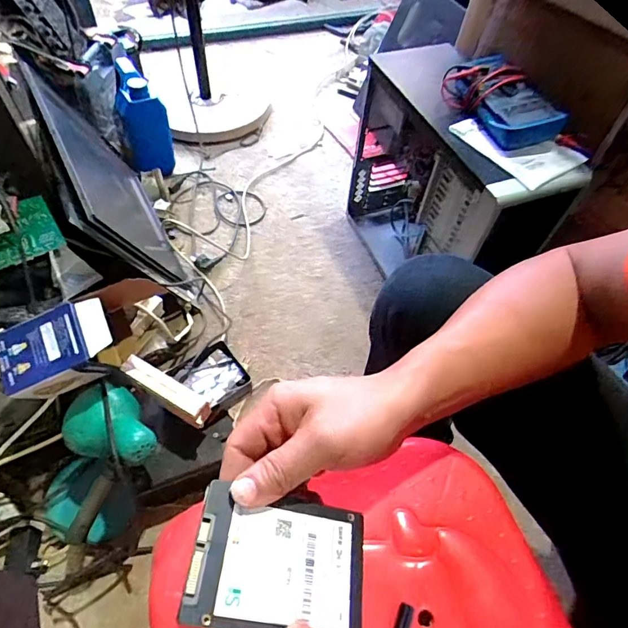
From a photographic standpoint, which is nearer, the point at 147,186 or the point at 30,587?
the point at 30,587

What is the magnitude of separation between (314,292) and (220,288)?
0.693 feet

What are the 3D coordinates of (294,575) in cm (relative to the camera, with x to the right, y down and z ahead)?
(-1.1, 14.3, 24.0)

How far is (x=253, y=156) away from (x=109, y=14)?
2.413ft

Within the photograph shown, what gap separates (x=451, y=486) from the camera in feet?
1.14

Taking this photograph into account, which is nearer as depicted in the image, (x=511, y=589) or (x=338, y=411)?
(x=338, y=411)

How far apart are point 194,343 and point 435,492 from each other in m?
0.66

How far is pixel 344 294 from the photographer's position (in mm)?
964

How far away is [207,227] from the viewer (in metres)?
1.06

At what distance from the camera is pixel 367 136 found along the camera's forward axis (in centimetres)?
86.1

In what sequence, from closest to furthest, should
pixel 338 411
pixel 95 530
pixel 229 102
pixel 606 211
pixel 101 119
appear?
1. pixel 338 411
2. pixel 606 211
3. pixel 95 530
4. pixel 101 119
5. pixel 229 102

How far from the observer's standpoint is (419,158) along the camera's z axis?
819 millimetres

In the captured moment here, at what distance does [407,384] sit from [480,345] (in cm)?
6.9

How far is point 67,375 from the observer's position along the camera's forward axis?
0.56 meters

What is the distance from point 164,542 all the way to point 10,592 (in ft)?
1.64

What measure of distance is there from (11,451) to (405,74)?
0.81 metres

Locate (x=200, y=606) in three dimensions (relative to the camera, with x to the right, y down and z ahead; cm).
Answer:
(-5.5, 14.3, 21.4)

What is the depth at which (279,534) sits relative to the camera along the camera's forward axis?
0.25 meters

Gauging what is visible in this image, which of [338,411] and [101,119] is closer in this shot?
[338,411]

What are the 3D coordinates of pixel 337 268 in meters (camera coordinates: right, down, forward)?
(0.053, -0.103, 0.992)

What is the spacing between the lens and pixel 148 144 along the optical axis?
3.631ft

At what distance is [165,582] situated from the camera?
308mm

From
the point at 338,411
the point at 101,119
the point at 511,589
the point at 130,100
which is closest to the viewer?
the point at 338,411
